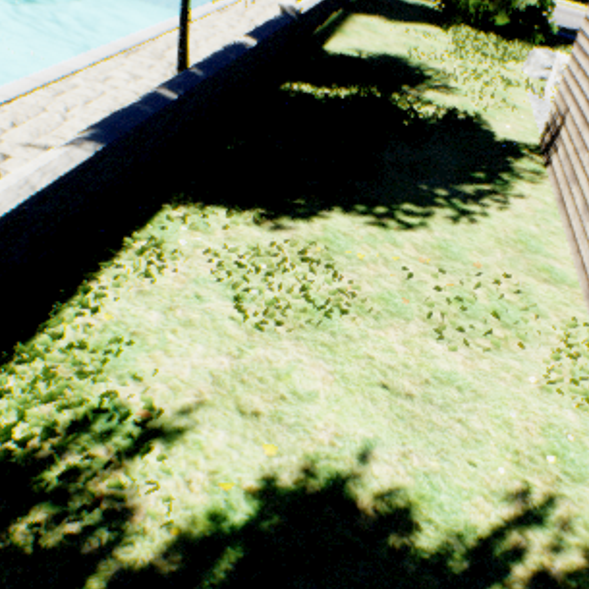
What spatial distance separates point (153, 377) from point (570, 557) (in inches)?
140

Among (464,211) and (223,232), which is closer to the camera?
(223,232)

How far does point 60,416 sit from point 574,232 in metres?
6.83

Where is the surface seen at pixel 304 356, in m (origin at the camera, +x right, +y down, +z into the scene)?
(0.13, 0.57, 5.82)

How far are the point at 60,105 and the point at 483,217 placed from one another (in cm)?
631

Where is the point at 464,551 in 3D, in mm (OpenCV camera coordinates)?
(1227, 1832, 4294)

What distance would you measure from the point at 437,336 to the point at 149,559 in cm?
343

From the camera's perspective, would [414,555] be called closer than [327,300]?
Yes

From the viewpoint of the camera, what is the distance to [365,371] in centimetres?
574

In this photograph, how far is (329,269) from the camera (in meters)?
7.08

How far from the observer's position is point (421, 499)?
15.2 ft

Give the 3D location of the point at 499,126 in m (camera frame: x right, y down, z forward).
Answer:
(4.41, -3.62, 12.61)

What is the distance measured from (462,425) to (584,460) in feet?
3.68

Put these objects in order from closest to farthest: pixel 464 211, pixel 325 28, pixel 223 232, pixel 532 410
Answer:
pixel 532 410
pixel 223 232
pixel 464 211
pixel 325 28

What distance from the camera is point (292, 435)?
503 centimetres

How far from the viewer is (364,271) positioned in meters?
7.15

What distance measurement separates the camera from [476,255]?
7.82 metres

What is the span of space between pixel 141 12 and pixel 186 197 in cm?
1445

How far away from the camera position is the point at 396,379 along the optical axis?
5.69m

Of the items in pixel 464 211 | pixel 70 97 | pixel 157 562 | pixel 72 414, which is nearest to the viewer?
pixel 157 562

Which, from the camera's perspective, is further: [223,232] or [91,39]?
[91,39]

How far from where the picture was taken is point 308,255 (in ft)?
23.8

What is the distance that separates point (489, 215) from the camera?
29.2ft
